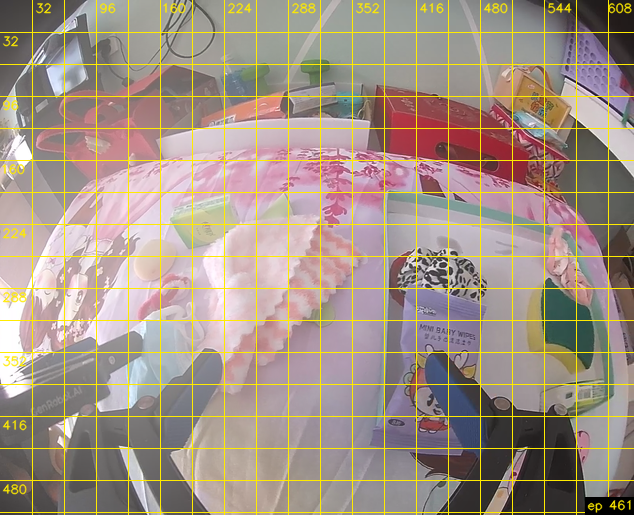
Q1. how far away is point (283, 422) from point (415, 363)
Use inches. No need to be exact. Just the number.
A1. 4

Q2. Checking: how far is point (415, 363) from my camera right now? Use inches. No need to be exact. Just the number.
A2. 5

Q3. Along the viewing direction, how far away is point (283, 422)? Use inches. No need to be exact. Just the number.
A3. 6

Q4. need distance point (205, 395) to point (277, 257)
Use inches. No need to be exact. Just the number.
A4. 5

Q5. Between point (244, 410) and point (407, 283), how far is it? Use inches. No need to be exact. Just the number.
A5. 6

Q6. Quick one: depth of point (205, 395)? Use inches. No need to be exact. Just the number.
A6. 3

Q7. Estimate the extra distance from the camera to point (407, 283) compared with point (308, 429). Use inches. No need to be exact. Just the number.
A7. 1

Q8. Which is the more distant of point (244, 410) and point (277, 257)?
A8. point (277, 257)

